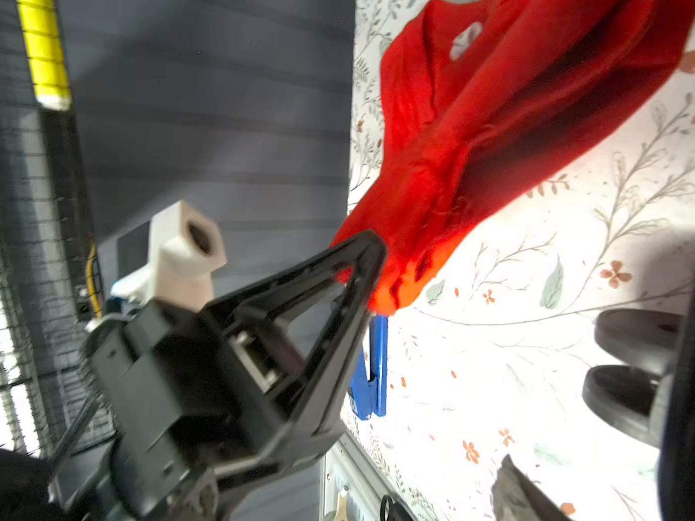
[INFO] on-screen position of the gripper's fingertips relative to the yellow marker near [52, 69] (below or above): below
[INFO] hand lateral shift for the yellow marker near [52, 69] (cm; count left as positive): 18.2
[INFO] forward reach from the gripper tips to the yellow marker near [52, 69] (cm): 17.9
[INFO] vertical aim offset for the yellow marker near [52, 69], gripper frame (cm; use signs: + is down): -10.9
